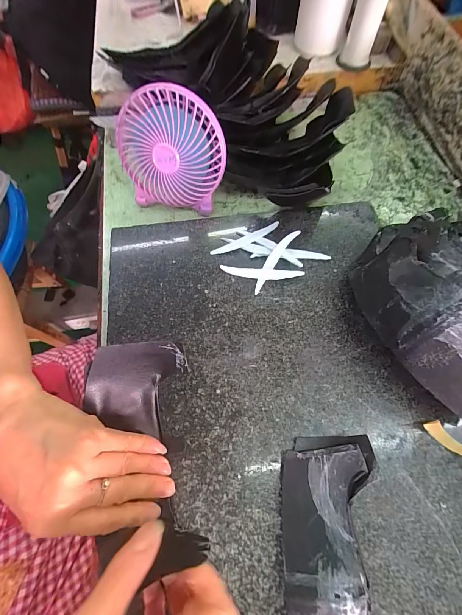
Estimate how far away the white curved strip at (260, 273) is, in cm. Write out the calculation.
Endpoints: (220, 268), (304, 274)
Real size: about 9.6 cm
Size in pixels = sqrt((304 - 220)^2 + (274 - 268)^2) = 84 px
Focal length: about 290 px
Depth = focal length * real size / size in pixels = 290 * 9.6 / 84 = 33.1 cm
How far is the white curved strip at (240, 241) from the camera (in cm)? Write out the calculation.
Endpoints: (210, 251), (276, 227)
Real size: about 8.5 cm
Size in pixels = sqrt((276 - 210)^2 + (251 - 227)^2) = 70 px
Depth = focal length * real size / size in pixels = 290 * 8.5 / 70 = 35.2 cm
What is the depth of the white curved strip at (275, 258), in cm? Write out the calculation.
Endpoints: (298, 230), (254, 294)
Real size: about 8.8 cm
Size in pixels = sqrt((298 - 254)^2 + (294 - 230)^2) = 78 px
Depth = focal length * real size / size in pixels = 290 * 8.8 / 78 = 32.7 cm
